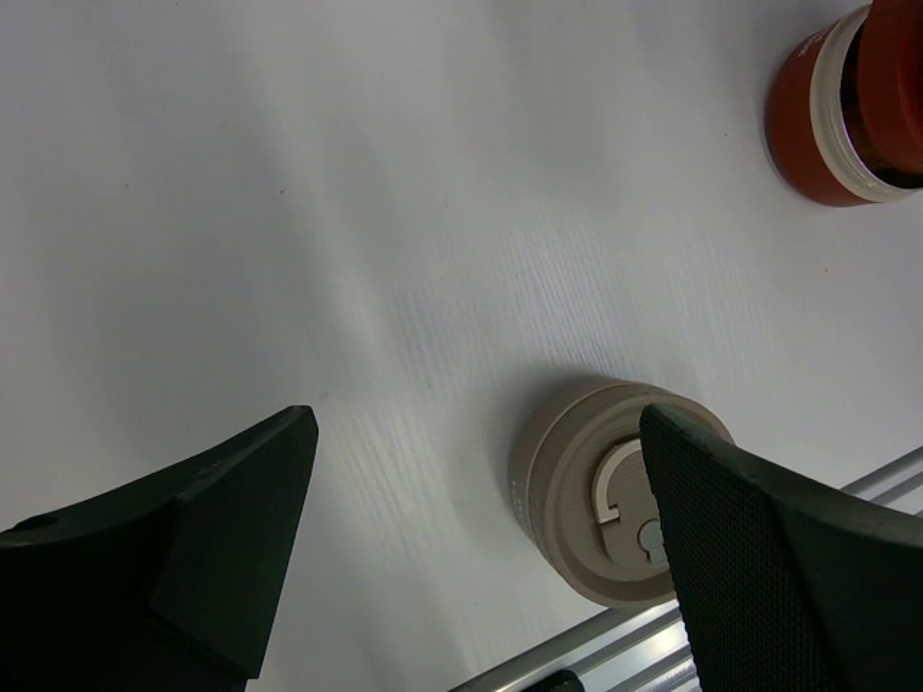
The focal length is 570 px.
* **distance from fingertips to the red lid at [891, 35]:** 306 mm
